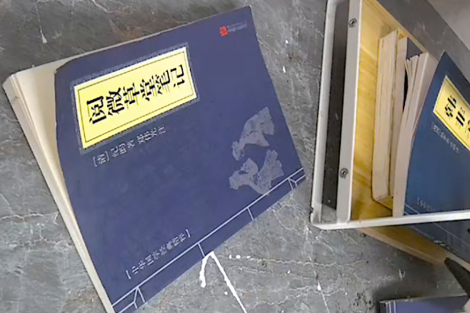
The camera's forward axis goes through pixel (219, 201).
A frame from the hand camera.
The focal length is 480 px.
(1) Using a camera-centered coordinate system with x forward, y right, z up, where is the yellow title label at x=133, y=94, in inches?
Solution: [10.5, -1.9, 1.8]
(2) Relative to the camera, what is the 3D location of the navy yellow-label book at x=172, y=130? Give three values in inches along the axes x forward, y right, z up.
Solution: [11.4, -1.2, 1.2]
